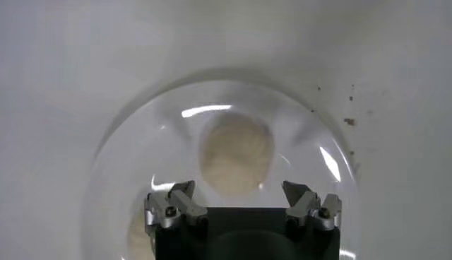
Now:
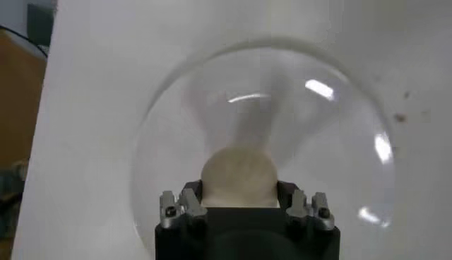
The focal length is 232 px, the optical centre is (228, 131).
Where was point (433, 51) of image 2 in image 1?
[363, 53]
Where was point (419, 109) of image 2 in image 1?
[365, 110]
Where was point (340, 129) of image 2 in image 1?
[292, 145]
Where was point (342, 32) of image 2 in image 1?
[274, 49]
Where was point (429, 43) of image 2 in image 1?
[358, 46]
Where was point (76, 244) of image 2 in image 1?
out of view
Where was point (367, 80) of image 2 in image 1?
[308, 91]
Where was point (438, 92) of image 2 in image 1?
[378, 90]
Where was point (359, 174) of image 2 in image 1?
[321, 186]
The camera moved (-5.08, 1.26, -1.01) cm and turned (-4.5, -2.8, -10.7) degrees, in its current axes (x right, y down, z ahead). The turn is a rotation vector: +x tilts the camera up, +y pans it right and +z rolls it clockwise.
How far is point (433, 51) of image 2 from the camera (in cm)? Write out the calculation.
Match in image 1: (363, 53)
Lens distortion: small
Corrected for the turn = (363, 53) rotated by (4.5, 2.8, 10.7) degrees = (397, 59)
Shift in x = 397 - 433 = -36 px
Pixels from centre = 397 - 228 = 169 px
Depth = (focal length * move right - pixels from centre * move ahead) / shift = (232 * (-5.08) - 169 * (-1.01)) / (-36) = (-1178.56 - (-170.69)) / (-36) = -1007.87 / (-36) = 28.0 cm
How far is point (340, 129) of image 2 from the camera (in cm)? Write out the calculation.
Match in image 1: (292, 145)
Lens distortion: small
Corrected for the turn = (292, 145) rotated by (4.5, 2.8, 10.7) degrees = (302, 140)
Shift in x = 302 - 340 = -38 px
Pixels from centre = 302 - 228 = 74 px
Depth = (focal length * move right - pixels from centre * move ahead) / shift = (232 * (-5.08) - 74 * (-1.01)) / (-38) = (-1178.56 - (-74.74)) / (-38) = -1103.82 / (-38) = 29.0 cm
